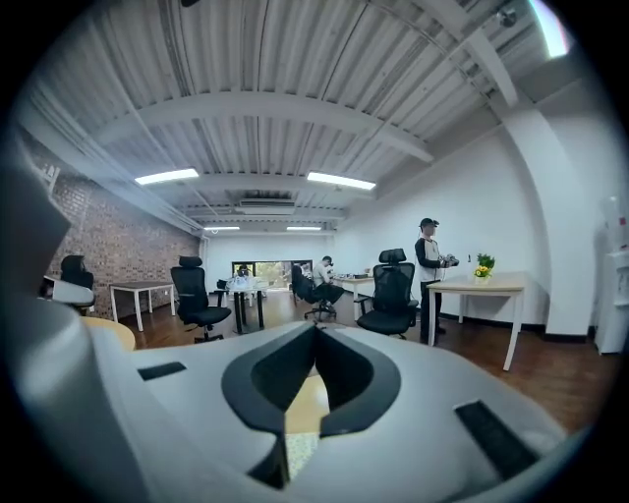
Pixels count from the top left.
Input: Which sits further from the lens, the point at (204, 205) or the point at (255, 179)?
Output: the point at (204, 205)
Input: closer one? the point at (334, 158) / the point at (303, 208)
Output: the point at (334, 158)
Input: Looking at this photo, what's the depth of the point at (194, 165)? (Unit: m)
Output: 1.99 metres
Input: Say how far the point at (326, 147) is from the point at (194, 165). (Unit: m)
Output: 2.37 metres
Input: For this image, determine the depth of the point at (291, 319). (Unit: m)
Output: 2.66 metres
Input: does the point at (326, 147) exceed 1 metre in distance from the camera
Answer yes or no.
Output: yes
